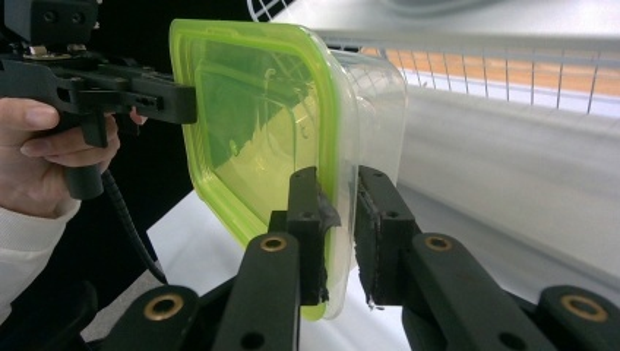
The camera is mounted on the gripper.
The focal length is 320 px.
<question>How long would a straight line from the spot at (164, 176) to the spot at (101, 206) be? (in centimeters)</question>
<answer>Close to 24.2 cm.</answer>
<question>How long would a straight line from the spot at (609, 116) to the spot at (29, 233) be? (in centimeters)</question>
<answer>Close to 55.7 cm.</answer>
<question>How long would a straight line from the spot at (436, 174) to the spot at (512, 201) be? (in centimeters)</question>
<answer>Close to 7.9 cm.</answer>
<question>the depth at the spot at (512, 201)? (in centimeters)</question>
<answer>29.6 cm or so.</answer>
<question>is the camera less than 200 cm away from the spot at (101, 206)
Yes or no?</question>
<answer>Yes.</answer>
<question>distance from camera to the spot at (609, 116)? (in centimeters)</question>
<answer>30.6 cm.</answer>
